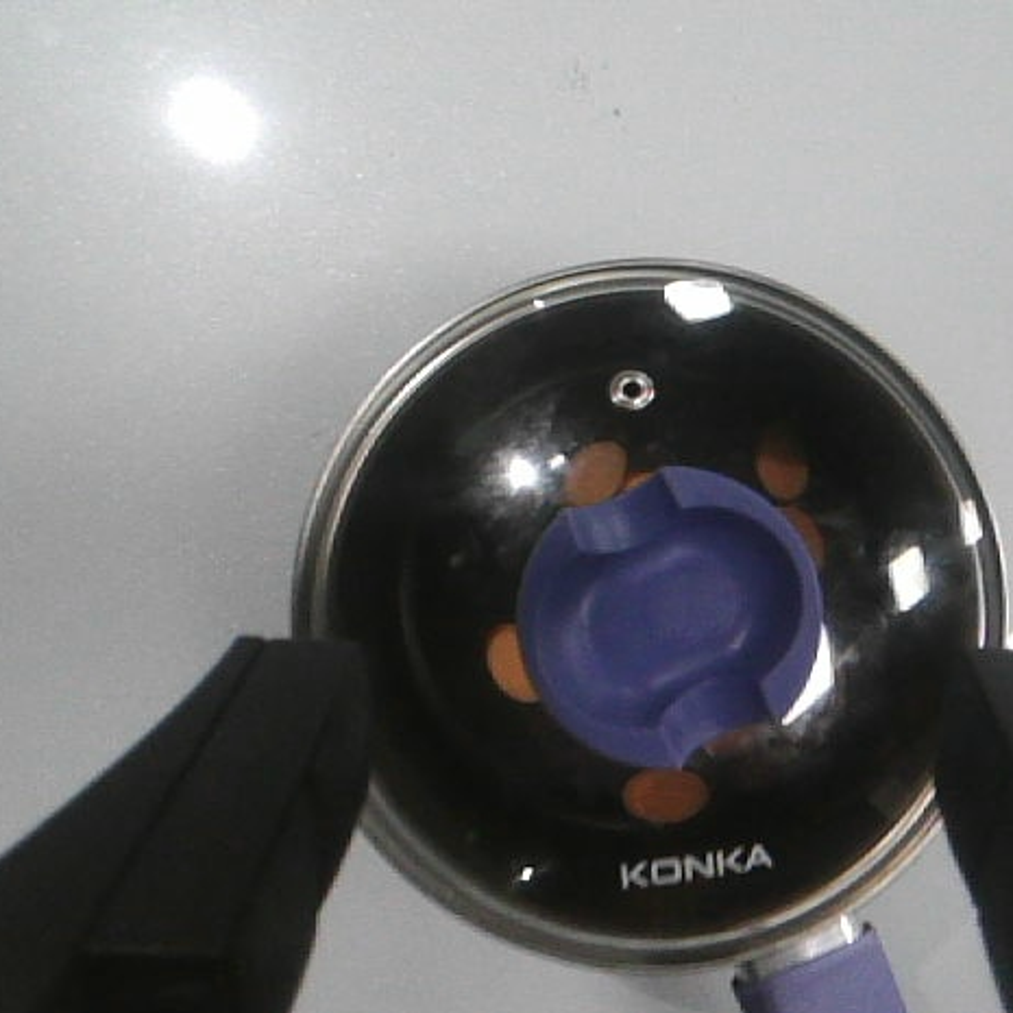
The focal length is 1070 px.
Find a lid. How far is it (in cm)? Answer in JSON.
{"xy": [643, 491], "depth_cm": 21.6}
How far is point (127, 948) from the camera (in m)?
0.065
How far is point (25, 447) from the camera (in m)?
0.337
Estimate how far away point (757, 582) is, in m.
0.216
